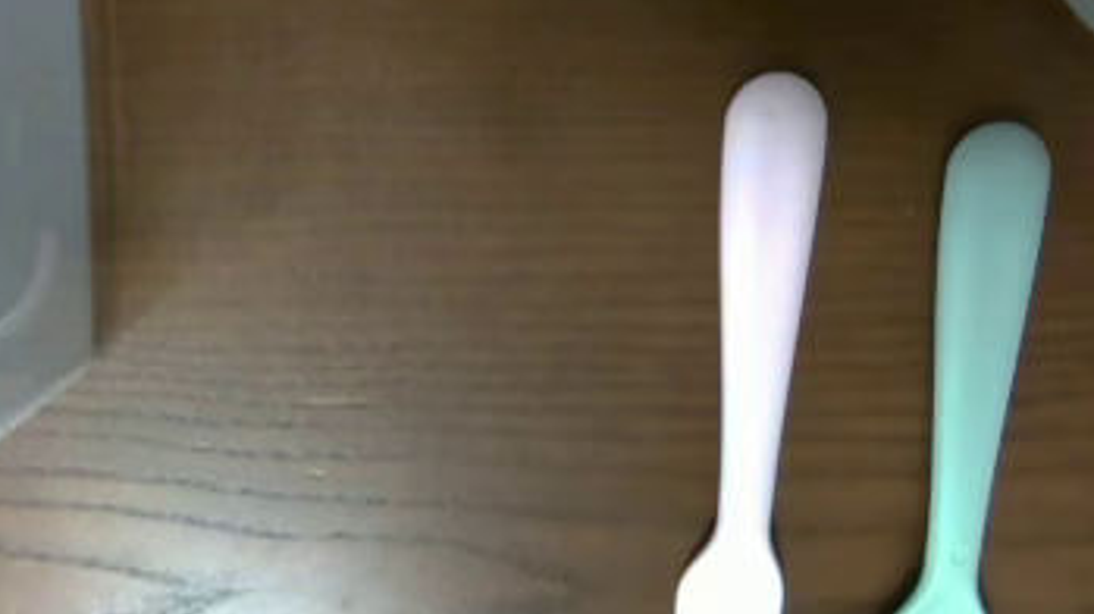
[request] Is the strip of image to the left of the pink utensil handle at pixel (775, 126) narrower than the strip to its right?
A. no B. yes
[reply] A. no
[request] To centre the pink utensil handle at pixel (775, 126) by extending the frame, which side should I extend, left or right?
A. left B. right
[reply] B. right
